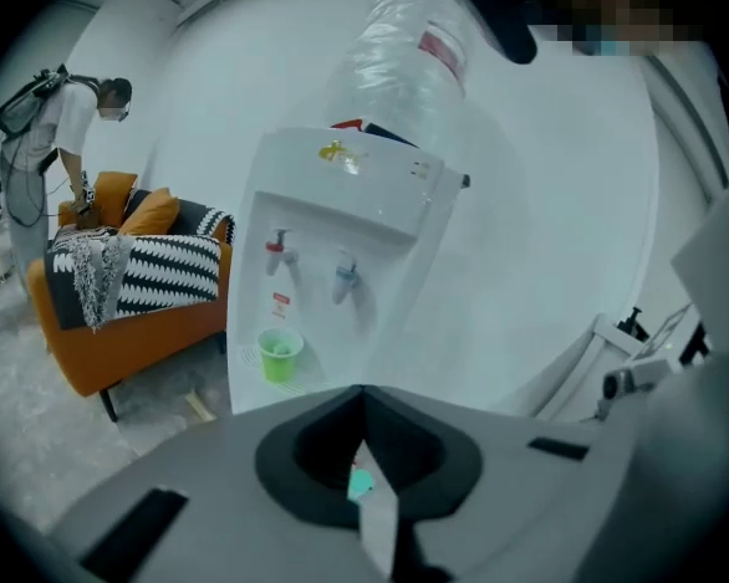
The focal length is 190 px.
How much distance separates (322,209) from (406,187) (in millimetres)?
108

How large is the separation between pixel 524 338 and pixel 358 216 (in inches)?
25.50

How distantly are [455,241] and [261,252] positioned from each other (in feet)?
1.565

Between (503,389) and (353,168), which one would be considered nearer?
(353,168)

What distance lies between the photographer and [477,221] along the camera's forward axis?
18.20 inches

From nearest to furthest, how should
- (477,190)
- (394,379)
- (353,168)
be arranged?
(353,168) < (477,190) < (394,379)

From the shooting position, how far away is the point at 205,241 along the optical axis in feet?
1.706

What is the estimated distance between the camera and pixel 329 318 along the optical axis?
0.299 m

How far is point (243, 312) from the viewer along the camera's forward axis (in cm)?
30.9

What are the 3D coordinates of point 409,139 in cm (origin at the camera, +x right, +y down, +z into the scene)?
(7.5, -25.1, 25.7)

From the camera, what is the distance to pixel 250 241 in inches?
10.54

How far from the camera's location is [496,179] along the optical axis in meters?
0.421

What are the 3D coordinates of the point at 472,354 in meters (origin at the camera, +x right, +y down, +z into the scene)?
(0.350, 0.206, 0.545)

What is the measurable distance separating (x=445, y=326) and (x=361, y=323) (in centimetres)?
36.5

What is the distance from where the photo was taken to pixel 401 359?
1.970 feet

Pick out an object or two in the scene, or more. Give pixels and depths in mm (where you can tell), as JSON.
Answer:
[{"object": "green cup", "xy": [279, 354], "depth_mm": 256}, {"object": "person", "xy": [67, 139]}, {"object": "orange sofa", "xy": [139, 348]}, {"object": "white water dispenser", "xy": [363, 198]}]

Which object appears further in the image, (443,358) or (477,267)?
(443,358)

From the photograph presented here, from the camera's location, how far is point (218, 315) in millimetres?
672
